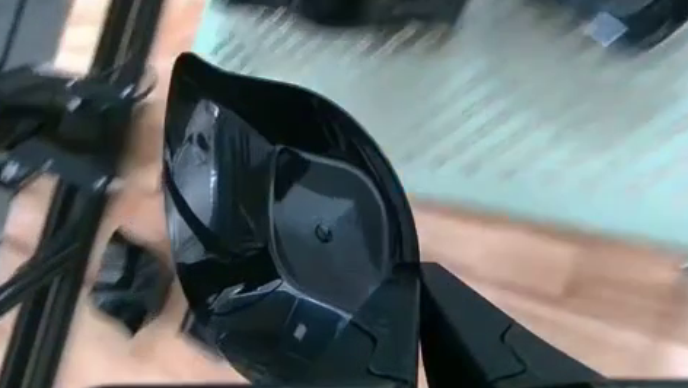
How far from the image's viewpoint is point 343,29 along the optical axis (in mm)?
254

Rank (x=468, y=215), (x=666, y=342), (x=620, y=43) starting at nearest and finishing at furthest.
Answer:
(x=620, y=43) → (x=666, y=342) → (x=468, y=215)

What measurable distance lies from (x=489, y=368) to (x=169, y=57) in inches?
22.12

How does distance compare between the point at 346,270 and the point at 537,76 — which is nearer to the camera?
the point at 346,270

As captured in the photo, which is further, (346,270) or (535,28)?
(535,28)

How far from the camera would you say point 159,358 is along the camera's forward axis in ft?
1.599

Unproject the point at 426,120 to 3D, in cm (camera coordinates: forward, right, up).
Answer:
(22.0, 3.9, 3.5)

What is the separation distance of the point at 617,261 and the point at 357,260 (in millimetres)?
252

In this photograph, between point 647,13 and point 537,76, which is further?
point 537,76

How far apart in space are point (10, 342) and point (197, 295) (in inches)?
22.37

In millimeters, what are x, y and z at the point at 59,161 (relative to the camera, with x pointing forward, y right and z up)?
(555, -322, 37)

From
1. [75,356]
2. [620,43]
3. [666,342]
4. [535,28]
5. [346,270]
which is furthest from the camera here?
[75,356]

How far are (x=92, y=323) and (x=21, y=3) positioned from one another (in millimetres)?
2685

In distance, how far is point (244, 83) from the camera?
0.142 meters

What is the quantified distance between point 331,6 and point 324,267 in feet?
0.478

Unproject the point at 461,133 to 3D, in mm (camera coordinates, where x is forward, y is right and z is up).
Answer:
(211, 53, 27)

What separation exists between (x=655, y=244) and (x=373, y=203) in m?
0.119

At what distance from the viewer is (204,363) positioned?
1.502 ft

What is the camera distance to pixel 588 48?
0.190 meters

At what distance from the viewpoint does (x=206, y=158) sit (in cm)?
15.0

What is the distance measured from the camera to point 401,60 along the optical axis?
0.233 m

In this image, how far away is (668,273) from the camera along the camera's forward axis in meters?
0.285

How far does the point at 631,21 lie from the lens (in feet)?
0.534
